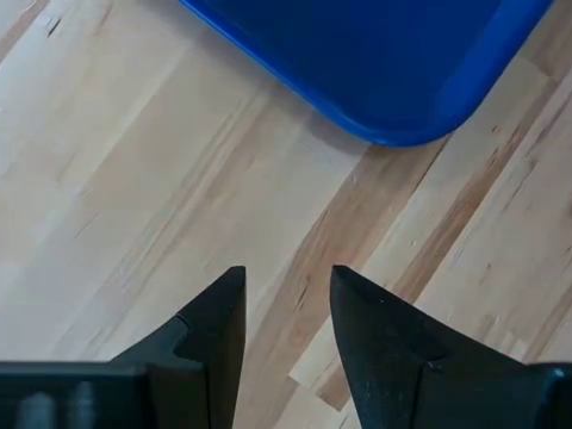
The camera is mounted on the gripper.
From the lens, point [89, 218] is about 237 mm away.
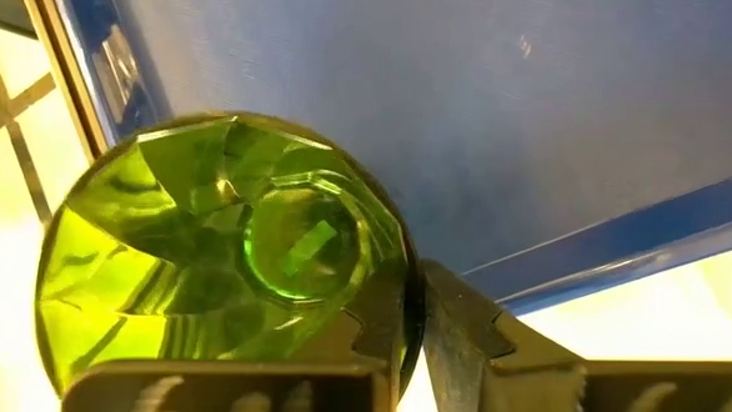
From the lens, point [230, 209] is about 119 mm away.
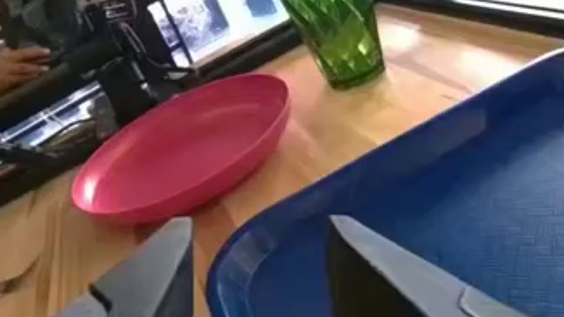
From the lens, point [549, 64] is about 439 mm away.
